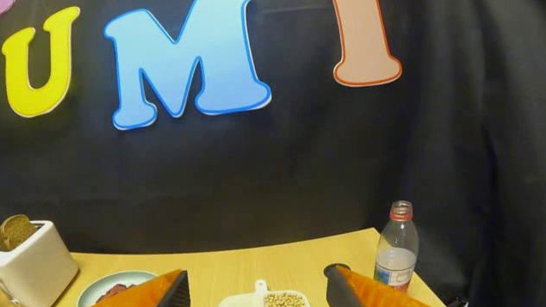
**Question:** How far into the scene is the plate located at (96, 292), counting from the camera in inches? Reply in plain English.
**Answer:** The range from the camera to the plate located at (96, 292) is 16.1 in.

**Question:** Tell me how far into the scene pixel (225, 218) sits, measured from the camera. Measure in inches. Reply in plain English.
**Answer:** The camera is separated from pixel (225, 218) by 21.9 in.

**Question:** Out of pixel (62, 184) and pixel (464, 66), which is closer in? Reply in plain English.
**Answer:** Out of pixel (62, 184) and pixel (464, 66), closest to the camera is pixel (464, 66).

